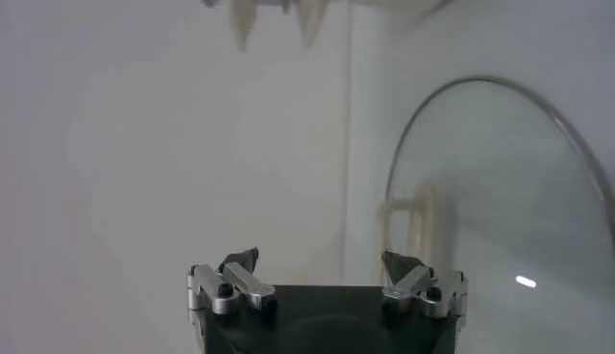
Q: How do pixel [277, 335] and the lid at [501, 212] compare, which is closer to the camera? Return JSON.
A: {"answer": "pixel [277, 335]"}
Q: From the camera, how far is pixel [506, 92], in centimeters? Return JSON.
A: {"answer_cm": 21.3}
